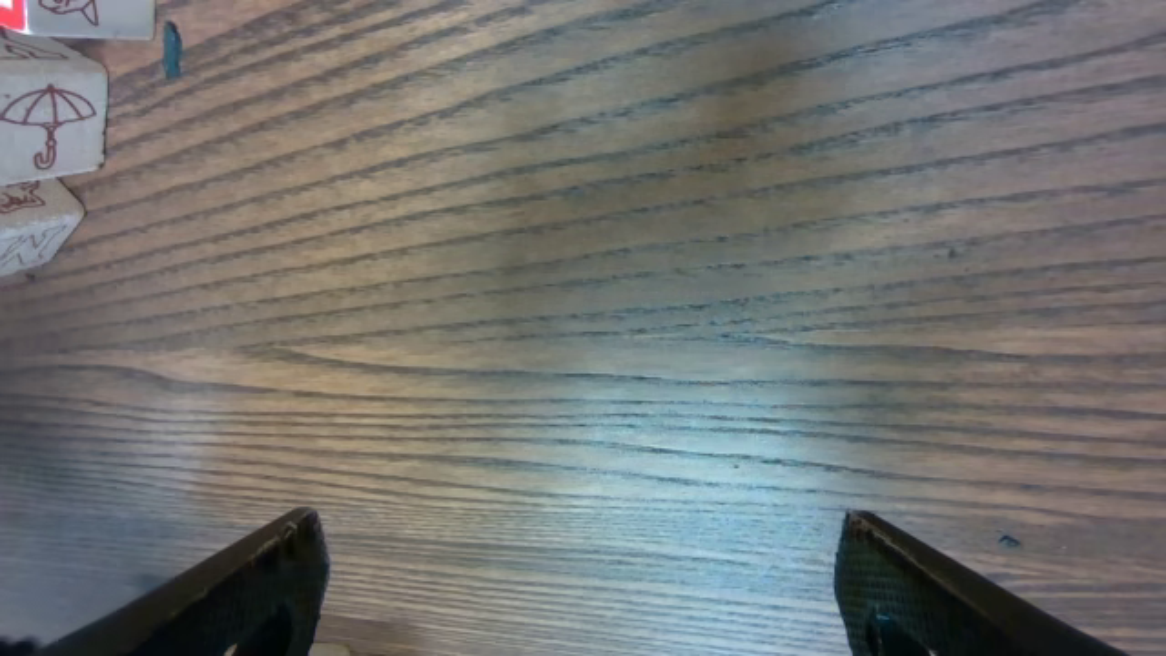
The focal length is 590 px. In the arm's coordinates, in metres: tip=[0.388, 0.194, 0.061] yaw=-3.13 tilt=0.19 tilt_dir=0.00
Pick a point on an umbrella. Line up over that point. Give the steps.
Umbrella: at (50, 108)
Going straight down, the gripper lands at: (627, 355)
Error right in the picture ~ -0.141 m
Error up in the picture ~ 0.060 m
Picture right, in the arm's axes = (cos(yaw), sin(yaw)) = (cos(-3.13), sin(-3.13)) = (-1.000, -0.012)
Picture up, in the arm's axes = (-sin(yaw), cos(yaw)) = (0.012, -1.000)
Move = error right * picture right + error up * picture up = -0.141 * (-1.000, -0.012) + 0.060 * (0.012, -1.000) = (0.142, -0.058) m
Goal = tip + move = (0.388, 0.194) + (0.142, -0.058) = (0.530, 0.136) m
Length of the move = sqrt(0.142**2 + (-0.058)**2) = 0.153 m
Lined up before moving (within 0.02 m)? 0.153 >= 0.02, so no
